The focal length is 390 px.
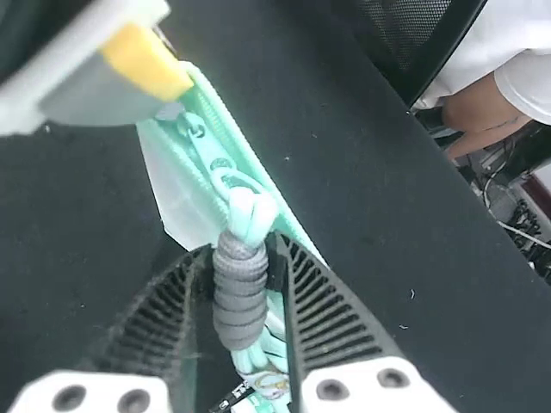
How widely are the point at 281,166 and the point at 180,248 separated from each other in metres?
0.122

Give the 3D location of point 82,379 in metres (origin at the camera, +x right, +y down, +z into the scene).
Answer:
(-0.037, 0.035, 0.077)

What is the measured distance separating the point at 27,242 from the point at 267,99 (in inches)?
9.54

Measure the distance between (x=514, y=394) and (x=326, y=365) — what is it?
37.5 cm

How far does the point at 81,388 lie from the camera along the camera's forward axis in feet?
0.247

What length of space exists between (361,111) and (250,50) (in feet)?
0.443

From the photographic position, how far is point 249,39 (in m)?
0.414

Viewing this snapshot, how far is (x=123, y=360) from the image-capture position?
3.31 inches

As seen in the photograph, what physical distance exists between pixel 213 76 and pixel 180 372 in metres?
0.340

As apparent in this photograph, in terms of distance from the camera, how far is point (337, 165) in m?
0.390

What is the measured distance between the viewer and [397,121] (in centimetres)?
43.8

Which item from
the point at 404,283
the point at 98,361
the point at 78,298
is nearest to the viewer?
the point at 98,361

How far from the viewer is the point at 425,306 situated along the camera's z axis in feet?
1.190

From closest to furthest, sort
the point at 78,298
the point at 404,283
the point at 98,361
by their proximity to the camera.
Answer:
the point at 98,361 < the point at 78,298 < the point at 404,283

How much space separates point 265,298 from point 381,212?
0.279 m

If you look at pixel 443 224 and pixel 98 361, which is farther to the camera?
pixel 443 224

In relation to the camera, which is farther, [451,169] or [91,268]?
[451,169]

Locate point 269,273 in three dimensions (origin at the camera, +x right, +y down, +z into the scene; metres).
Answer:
(0.000, 0.024, 0.129)

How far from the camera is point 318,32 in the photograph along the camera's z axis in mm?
451

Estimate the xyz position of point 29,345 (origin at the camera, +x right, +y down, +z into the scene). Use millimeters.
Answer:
(-158, 94, 256)

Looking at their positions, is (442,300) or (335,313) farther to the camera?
(442,300)

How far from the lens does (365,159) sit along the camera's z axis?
1.325ft

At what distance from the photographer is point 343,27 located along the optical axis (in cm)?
46.7
